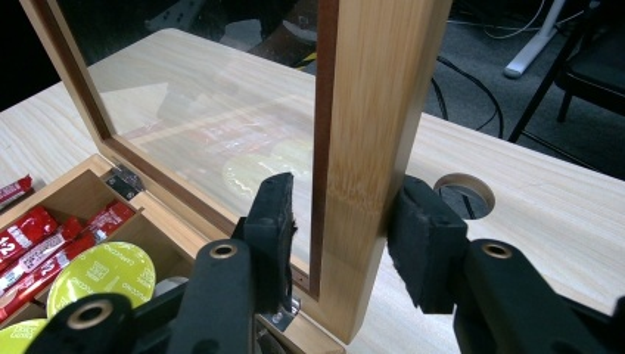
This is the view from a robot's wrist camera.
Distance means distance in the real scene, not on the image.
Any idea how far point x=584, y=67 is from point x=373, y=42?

roughly 940 millimetres

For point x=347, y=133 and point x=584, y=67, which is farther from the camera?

point x=584, y=67

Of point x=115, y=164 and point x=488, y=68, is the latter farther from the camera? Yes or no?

yes

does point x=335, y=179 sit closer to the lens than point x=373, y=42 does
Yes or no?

no

